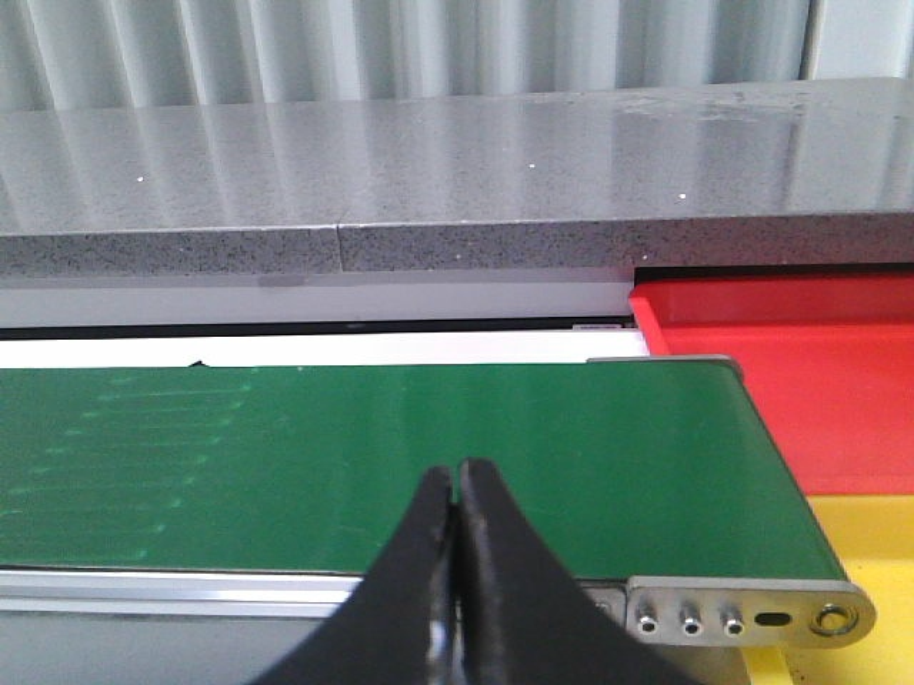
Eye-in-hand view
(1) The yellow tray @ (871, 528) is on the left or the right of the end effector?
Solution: I'd say right.
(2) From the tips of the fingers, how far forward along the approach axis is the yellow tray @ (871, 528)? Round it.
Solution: 17cm ahead.
